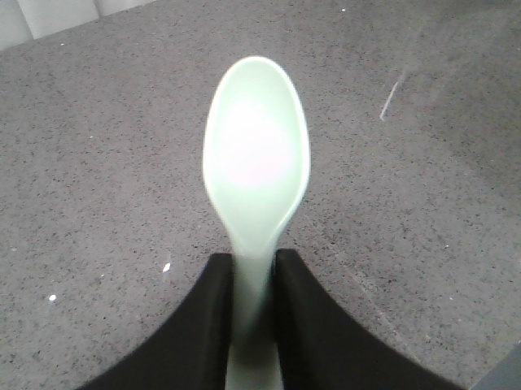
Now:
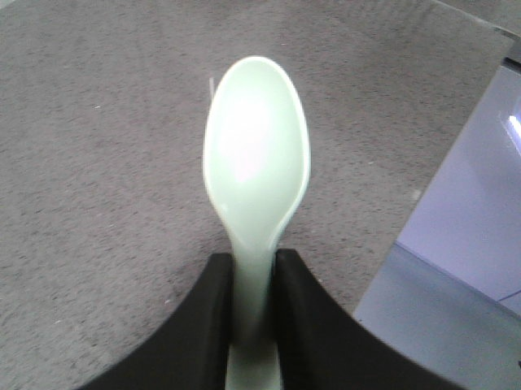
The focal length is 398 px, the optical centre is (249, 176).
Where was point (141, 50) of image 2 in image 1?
[385, 23]
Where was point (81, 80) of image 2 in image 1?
[333, 36]
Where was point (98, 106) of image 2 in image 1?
[345, 60]
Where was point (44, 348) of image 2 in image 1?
[294, 231]
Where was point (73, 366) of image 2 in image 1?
[316, 252]
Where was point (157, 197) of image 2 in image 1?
[392, 146]
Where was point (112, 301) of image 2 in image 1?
[349, 215]
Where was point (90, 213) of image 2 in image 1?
[335, 142]
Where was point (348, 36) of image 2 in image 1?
out of view
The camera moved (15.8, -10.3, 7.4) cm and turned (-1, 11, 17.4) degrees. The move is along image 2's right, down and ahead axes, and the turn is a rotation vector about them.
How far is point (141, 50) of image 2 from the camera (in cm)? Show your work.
Same point in image 1: (385, 23)
Lens distortion: small
With the camera's turn undone = (385, 23) rotated by (1, -11, -17.4) degrees = (255, -1)
Disparity in x = 255 - 141 = 114 px
Pixels from centre = 255 - 249 = 6 px
Depth = (focal length * move right - pixels from centre * move ahead) / disparity = (398 * 15.8 - 6 * 7.4) / 114 = (6288.4 - 44.4) / 114 = 6244 / 114 = 54.8 cm
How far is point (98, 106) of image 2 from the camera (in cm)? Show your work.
Same point in image 1: (345, 60)
Lens distortion: small
With the camera's turn undone = (345, 60) rotated by (1, -11, -17.4) degrees = (229, 43)
Disparity in x = 229 - 98 = 131 px
Pixels from centre = 229 - 249 = -20 px
Depth = (focal length * move right - pixels from centre * move ahead) / disparity = (398 * 15.8 - (-20) * 7.4) / 131 = (6288.4 - (-148)) / 131 = 6436.4 / 131 = 49.1 cm
